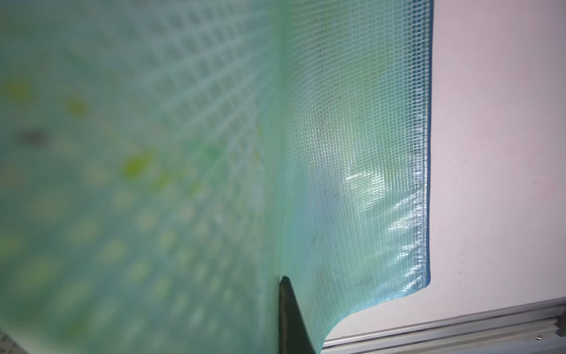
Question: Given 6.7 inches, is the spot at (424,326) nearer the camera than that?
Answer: No.

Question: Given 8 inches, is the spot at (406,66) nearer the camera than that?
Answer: Yes.

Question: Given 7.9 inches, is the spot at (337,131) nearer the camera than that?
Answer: Yes.

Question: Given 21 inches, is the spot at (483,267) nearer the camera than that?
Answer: Yes.

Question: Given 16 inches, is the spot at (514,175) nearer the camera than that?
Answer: Yes.

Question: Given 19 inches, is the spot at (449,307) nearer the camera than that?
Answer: Yes.

